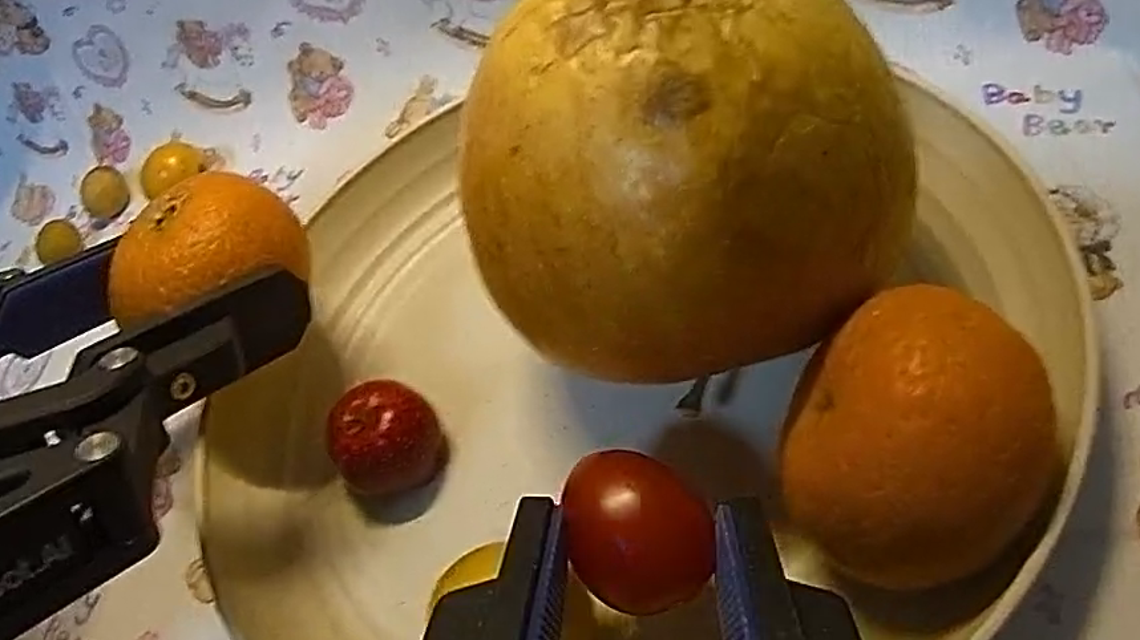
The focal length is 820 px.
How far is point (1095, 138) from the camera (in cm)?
19.5
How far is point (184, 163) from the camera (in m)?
0.275
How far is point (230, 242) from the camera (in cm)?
15.3
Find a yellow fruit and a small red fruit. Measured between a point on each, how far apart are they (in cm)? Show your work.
Yellow fruit: at (688, 144), depth ~ 11.4 cm
Small red fruit: at (385, 444), depth ~ 16.4 cm
Offset across the image ~ 7.9 cm
Depth offset = 16.4 - 11.4 = 5.0 cm
Total distance = sqrt(offset across the image**2 + depth offset**2) = sqrt(7.9**2 + 5.0**2) = 9.3 cm
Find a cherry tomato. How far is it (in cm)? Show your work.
Location: (637, 527)
Edges: (628, 450), (649, 613)
Span in pixels = sqrt((649 - 628)**2 + (613 - 450)**2) = 164 px
Real span ~ 2.6 cm
Depth = focal length * real span / span in pixels = 820 * 2.6 / 164 = 13.0 cm
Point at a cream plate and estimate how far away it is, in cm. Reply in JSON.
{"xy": [319, 580], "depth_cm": 15.9}
